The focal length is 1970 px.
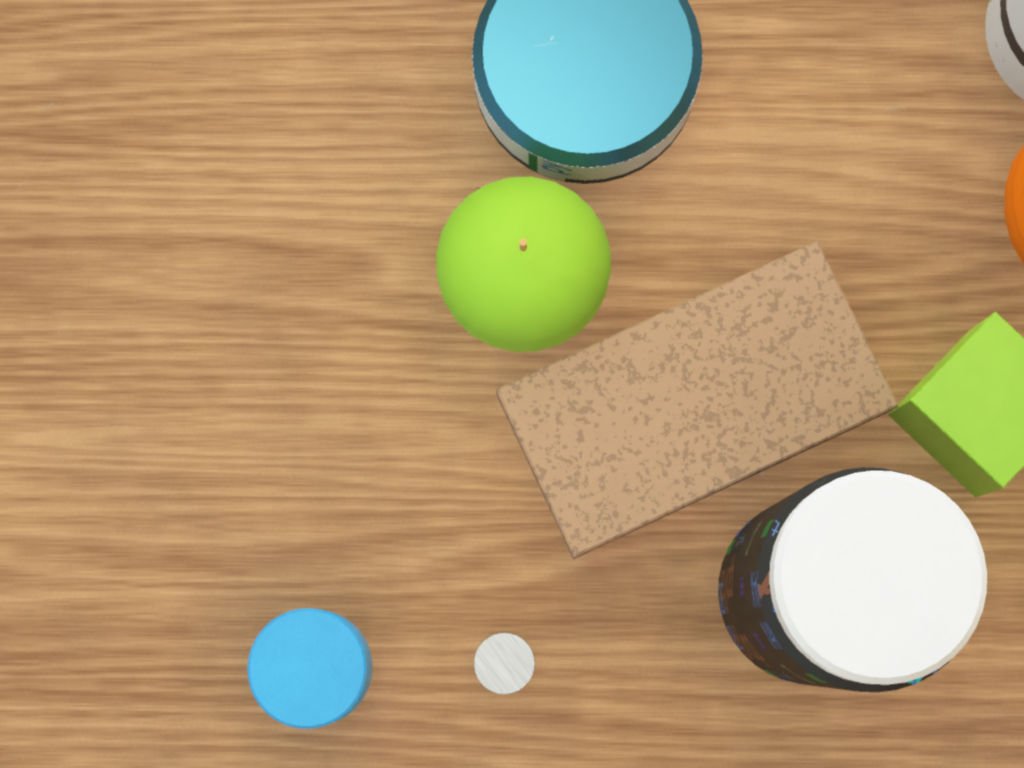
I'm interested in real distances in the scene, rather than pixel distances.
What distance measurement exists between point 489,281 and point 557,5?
0.366 ft

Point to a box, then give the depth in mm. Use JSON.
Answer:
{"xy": [695, 399], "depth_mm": 719}

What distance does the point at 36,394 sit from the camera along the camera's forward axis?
0.74 metres

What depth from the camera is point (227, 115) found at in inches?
29.80

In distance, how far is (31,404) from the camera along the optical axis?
2.437 ft

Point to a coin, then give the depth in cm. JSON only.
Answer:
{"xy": [504, 663], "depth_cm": 72.6}

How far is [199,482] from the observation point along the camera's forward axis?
2.422ft

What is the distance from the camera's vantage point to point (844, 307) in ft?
2.37

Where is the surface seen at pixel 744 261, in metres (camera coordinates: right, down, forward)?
(0.088, -0.046, 0.747)

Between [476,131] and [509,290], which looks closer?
[509,290]

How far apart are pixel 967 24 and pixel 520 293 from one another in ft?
0.70

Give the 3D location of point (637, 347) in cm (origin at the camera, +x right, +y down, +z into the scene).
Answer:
(4.6, -1.3, 72.2)

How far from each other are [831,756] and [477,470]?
167 mm

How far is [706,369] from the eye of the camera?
0.72 m

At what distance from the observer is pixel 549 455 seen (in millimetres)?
717

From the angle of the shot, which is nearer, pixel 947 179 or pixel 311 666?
pixel 311 666

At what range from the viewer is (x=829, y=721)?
0.72 m

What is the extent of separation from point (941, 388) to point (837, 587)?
0.14m
